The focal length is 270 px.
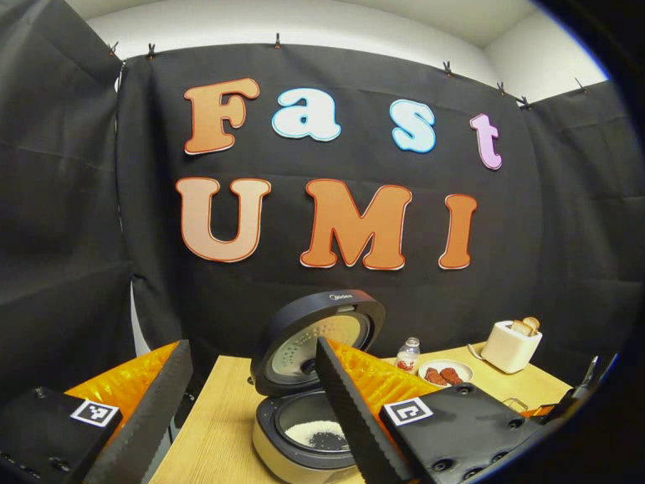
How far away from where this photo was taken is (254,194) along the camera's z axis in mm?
829

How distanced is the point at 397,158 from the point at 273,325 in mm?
775

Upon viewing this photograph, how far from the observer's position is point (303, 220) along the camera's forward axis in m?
0.85

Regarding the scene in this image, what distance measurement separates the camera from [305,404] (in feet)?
1.38

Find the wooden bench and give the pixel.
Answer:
[207, 459]

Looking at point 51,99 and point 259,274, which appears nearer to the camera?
point 51,99

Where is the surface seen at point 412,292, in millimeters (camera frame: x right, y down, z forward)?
(335, 206, 931)

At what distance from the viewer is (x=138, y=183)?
770mm

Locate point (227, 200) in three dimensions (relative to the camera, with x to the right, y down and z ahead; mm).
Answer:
(-305, -154, 823)

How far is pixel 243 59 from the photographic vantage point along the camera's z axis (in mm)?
769

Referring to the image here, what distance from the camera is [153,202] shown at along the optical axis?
809 millimetres

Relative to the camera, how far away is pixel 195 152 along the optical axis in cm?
78.7

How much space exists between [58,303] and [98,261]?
24.4cm

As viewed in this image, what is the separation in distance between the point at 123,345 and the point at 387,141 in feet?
4.20

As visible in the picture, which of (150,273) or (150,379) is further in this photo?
(150,273)

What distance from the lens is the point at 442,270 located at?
37.08 inches

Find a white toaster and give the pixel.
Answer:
[510, 344]

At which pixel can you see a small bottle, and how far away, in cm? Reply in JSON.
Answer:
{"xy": [406, 352], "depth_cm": 68.3}

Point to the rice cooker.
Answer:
(299, 435)

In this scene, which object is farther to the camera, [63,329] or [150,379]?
[63,329]

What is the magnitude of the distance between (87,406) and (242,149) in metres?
0.89
